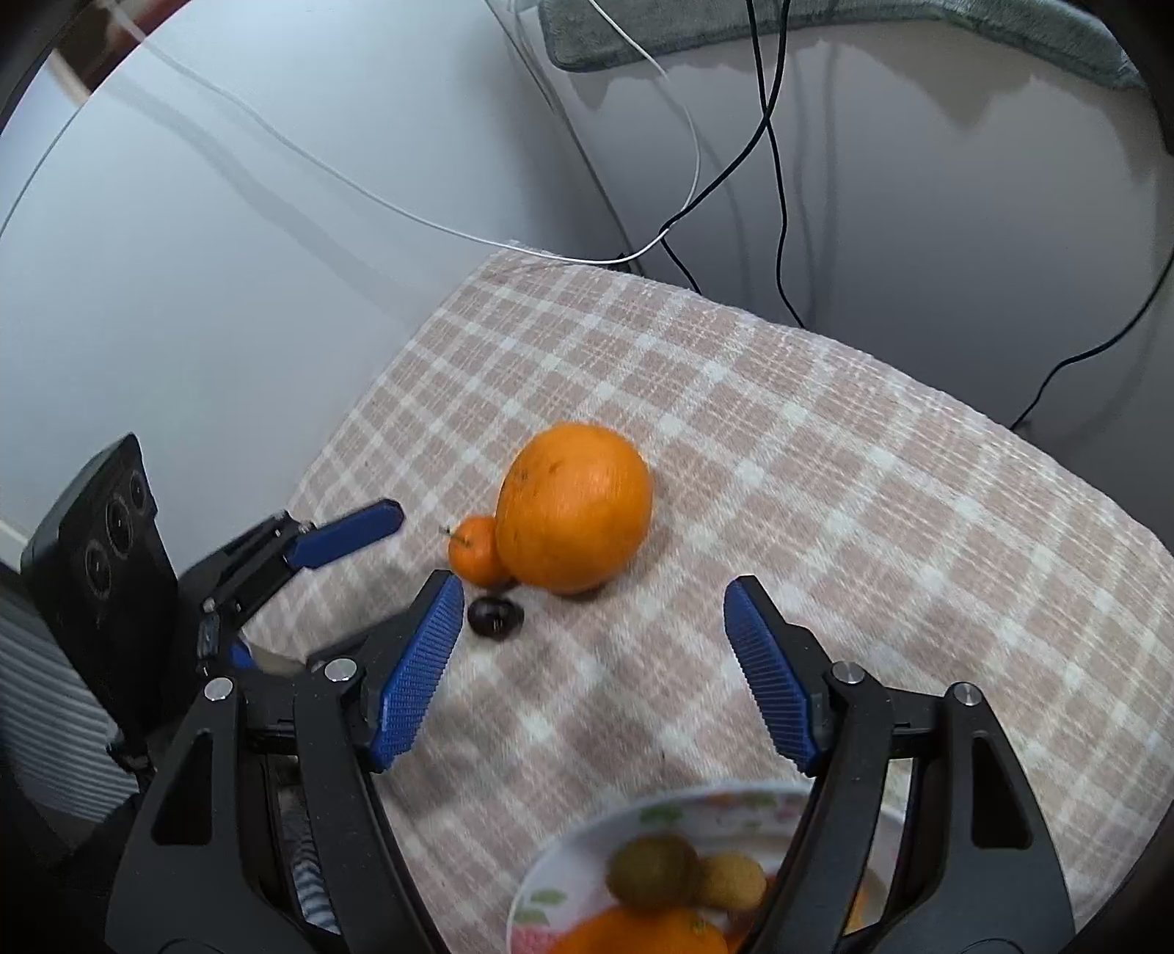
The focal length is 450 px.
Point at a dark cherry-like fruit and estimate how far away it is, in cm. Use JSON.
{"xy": [493, 616], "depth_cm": 20.2}
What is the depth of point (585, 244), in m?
0.47
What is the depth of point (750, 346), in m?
0.23
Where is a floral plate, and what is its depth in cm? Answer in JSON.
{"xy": [587, 829], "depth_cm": 12.5}
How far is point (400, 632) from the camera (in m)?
0.08
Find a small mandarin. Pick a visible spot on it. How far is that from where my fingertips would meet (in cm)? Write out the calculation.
Where the fingertips would meet: pixel (594, 588), depth ≈ 12.9 cm
Small mandarin: pixel (475, 559), depth ≈ 21.0 cm
Ahead = object depth − fingertip depth = 21.0 − 12.9 = 8.1 cm
Right of the fingertips ≈ -5.6 cm
Down from the fingertips ≈ 1.0 cm
Distance = √(ahead² + right² + down²) = √(8.1² + (-5.6)² + 1.0²) = 9.9 cm
